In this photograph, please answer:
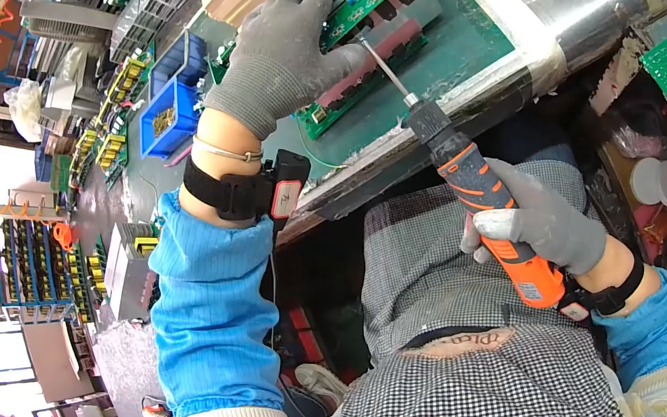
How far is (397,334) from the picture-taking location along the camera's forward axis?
42.5 cm

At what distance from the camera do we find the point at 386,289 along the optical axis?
1.683ft

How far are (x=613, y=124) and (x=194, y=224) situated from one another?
734 mm

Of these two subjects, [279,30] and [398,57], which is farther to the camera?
[398,57]

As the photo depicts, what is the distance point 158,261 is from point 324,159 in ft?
0.72

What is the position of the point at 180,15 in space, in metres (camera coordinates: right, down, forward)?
(-0.385, -0.451, 0.631)

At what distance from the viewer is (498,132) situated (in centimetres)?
51.5

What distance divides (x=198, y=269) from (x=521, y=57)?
13.57 inches

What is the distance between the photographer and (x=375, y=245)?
53.7cm

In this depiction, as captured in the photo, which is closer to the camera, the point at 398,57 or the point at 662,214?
the point at 398,57

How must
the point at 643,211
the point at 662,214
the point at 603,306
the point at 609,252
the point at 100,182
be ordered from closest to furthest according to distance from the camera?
1. the point at 609,252
2. the point at 603,306
3. the point at 662,214
4. the point at 643,211
5. the point at 100,182

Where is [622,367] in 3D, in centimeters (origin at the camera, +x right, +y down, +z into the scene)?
(31.1, 19.0, 22.6)

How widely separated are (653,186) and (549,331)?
49.1 cm

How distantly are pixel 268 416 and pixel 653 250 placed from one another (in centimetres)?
75.9

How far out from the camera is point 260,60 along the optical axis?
0.23 meters

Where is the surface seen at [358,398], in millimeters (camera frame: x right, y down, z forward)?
(18, 162, 247)

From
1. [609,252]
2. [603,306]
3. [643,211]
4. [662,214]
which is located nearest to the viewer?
[609,252]

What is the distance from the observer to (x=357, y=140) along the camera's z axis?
14.31 inches

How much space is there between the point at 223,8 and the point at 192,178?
0.34 m

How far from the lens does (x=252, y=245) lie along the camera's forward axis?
0.848 feet

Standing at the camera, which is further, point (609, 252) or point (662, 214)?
point (662, 214)

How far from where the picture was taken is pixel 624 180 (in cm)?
48.9

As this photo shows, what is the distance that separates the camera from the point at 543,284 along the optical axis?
252mm
